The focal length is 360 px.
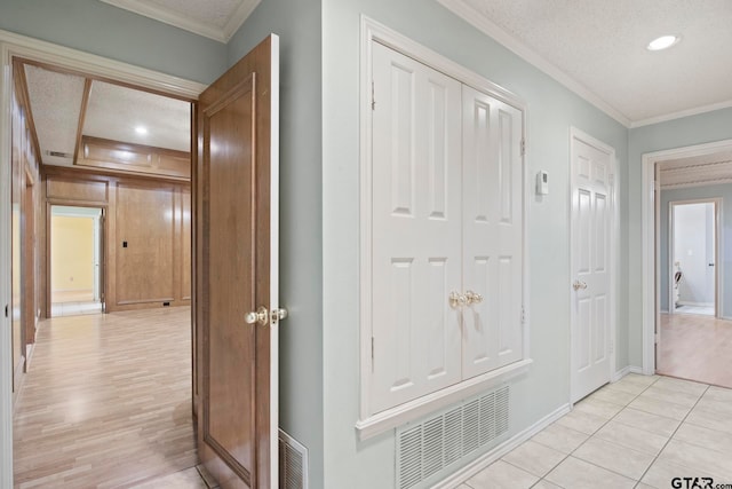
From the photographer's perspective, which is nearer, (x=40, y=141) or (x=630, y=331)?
(x=630, y=331)

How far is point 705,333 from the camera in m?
5.44

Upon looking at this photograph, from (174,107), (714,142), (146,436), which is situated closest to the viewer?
(146,436)

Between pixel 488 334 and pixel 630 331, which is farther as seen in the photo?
pixel 630 331

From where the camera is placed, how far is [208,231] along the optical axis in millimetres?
2031

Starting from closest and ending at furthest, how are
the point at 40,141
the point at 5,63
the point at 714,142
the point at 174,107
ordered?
the point at 5,63
the point at 714,142
the point at 174,107
the point at 40,141

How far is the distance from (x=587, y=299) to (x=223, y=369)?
2909mm

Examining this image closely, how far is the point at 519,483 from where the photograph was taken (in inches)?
75.5

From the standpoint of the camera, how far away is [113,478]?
2.02 metres

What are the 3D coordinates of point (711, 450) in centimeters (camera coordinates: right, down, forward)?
(215, 128, 224)

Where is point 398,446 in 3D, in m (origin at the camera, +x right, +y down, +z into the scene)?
(0.15, 0.93, 1.67)

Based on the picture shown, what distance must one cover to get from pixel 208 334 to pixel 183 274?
21.0ft

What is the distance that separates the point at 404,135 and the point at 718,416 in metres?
3.23

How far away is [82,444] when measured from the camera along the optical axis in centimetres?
237

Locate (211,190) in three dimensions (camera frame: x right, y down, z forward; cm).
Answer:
(-86, -30, 200)

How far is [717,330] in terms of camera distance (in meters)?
5.66

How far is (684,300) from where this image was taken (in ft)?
27.5

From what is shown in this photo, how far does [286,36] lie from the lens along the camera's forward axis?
1.65m

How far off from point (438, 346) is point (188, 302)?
24.6 ft

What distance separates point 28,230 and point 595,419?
6.27 m

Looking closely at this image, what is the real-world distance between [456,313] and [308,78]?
1.35m

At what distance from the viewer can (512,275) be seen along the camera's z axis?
89.7 inches
